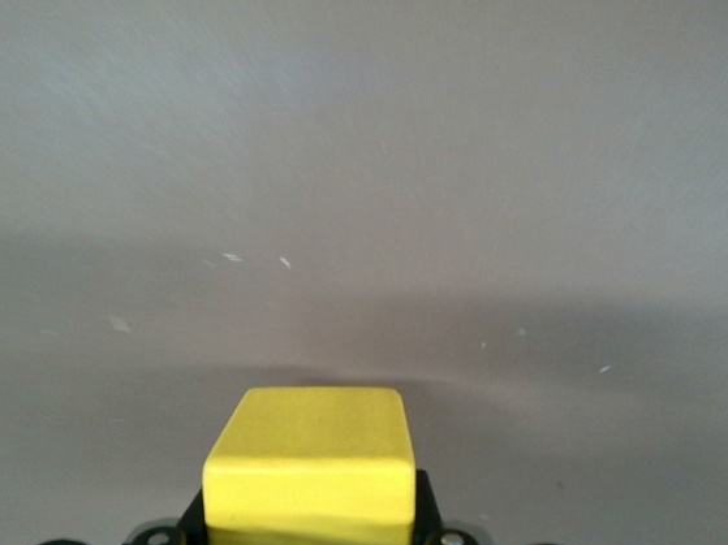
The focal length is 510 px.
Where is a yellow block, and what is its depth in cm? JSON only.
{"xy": [308, 471], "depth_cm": 11.8}
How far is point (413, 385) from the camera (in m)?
0.205
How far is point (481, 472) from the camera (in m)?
0.213
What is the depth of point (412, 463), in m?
0.122
